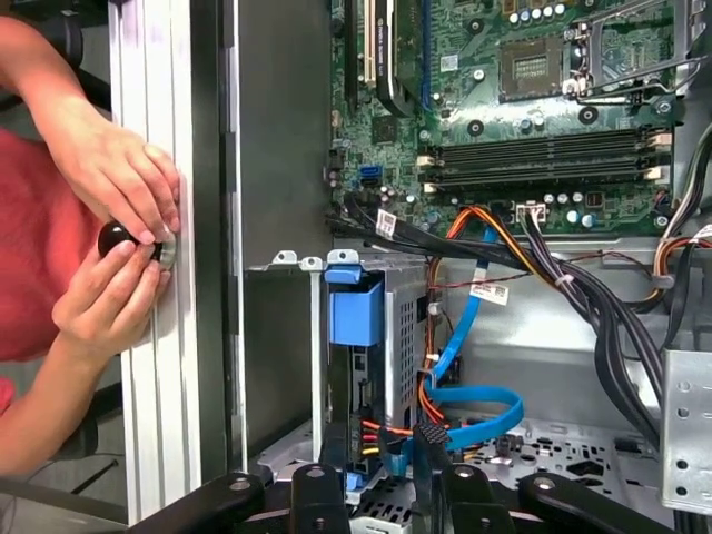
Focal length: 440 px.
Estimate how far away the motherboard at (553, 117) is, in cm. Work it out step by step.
Actual size ≈ 24.9 cm
Endpoints: (332, 113), (680, 120)
Size in pixels = √((680 − 332)² + (120 − 113)²) = 348 px
Depth = focal length × actual size / size in pixels = 440 × 24.9 / 348 = 31.5 cm
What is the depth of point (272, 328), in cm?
30.3
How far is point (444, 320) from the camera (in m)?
0.33
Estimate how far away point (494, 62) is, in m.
0.32
